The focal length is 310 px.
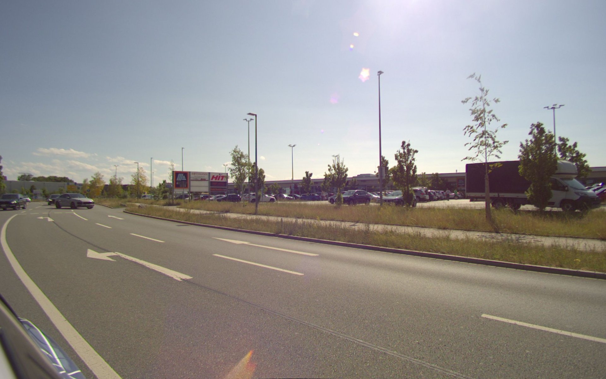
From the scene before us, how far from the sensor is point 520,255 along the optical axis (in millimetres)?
7800

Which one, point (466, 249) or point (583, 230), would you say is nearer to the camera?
point (466, 249)

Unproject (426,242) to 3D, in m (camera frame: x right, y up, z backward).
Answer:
(3.73, -1.54, -9.15)

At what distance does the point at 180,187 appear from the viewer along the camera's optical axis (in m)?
43.3

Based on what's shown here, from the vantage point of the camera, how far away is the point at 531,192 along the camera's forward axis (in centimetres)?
1820

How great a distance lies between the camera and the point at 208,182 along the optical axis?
45661 mm

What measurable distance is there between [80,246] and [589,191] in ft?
79.8

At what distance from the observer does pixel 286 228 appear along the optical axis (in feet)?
40.6

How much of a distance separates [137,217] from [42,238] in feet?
41.1

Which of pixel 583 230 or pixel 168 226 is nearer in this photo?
pixel 583 230

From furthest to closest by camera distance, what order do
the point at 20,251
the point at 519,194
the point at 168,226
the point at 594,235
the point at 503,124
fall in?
the point at 519,194
the point at 168,226
the point at 503,124
the point at 594,235
the point at 20,251

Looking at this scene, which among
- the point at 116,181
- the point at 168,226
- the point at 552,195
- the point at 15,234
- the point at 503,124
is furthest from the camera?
the point at 116,181

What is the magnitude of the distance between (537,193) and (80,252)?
839 inches

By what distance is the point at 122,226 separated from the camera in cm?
1567

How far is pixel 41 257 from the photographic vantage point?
744 cm

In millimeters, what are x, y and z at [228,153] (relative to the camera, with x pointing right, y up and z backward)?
(-6098, 2966, -27618)

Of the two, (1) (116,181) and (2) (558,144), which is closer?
(2) (558,144)

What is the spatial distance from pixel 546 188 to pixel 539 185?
0.41 meters

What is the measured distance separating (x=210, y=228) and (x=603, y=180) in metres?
85.7

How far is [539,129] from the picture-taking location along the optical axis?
703 inches

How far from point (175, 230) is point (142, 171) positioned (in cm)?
5828

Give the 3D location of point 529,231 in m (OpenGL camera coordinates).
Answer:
(8.67, -1.58, -11.80)

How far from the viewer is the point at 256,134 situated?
22.9 metres
